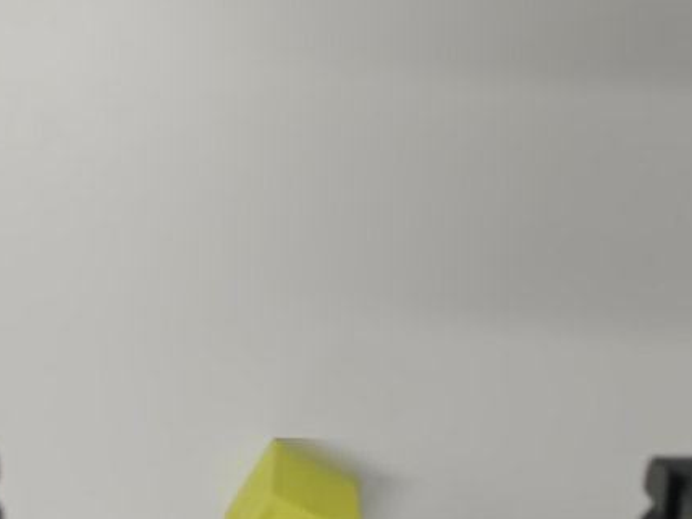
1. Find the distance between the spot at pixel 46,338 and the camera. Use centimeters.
about 42.9 centimeters
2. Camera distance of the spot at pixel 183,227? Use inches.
about 16.3 inches
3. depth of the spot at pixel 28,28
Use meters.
about 0.380 meters
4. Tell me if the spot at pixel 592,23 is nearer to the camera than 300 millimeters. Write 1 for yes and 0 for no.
0
